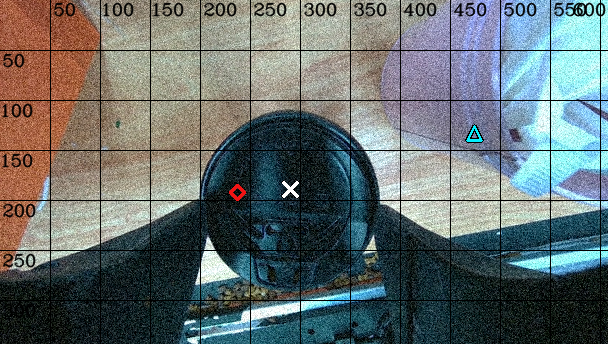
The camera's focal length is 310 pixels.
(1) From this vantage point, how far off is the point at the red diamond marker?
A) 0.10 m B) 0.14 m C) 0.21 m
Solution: B
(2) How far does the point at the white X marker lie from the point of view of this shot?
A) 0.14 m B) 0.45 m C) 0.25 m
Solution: A
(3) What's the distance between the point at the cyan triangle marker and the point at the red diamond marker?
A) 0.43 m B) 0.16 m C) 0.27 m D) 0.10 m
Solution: D
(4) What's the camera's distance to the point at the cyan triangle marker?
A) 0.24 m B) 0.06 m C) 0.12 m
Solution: C
